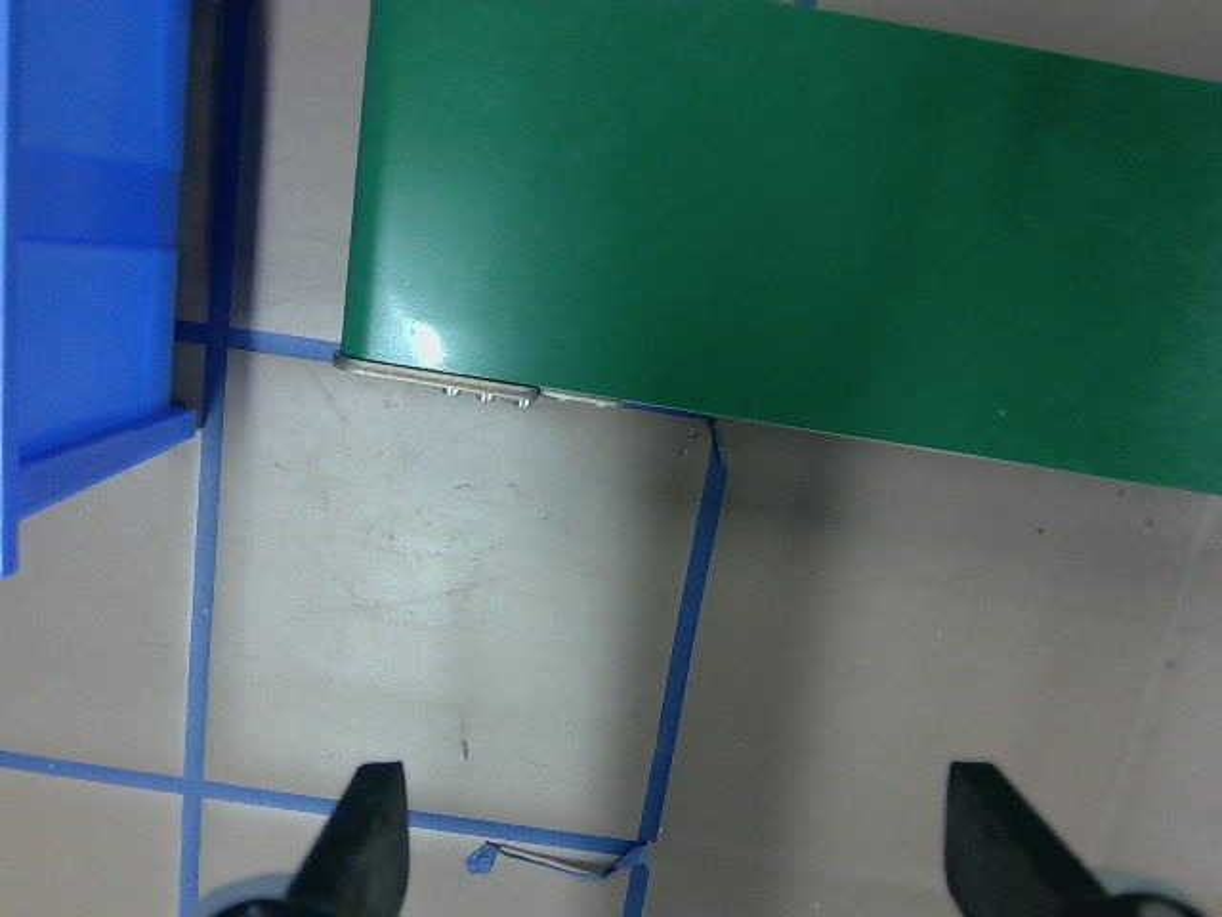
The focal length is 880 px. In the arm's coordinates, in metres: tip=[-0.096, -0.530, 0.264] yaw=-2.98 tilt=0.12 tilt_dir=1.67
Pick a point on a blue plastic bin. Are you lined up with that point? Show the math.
Blue plastic bin: at (96, 71)
Going straight down, the gripper lands at: (645, 458)
Error right in the image ≈ -0.197 m
Error up in the image ≈ 0.160 m
Image right, in the arm's axes = (cos(yaw), sin(yaw)) = (cos(-2.98), sin(-2.98)) = (-0.987, -0.161)
Image up, in the arm's axes = (-sin(yaw), cos(yaw)) = (0.161, -0.987)
Move = error right × image right + error up × image up = -0.197 × (-0.987, -0.161) + 0.160 × (0.161, -0.987) = (0.220, -0.126) m
New position = tip + move = (-0.096, -0.530) + (0.220, -0.126) = (0.124, -0.656) m
Length of the move = √(0.220² + (-0.126)²) = 0.254 m
Lined up (within 0.02 m)? 0.254 ≥ 0.02, so no
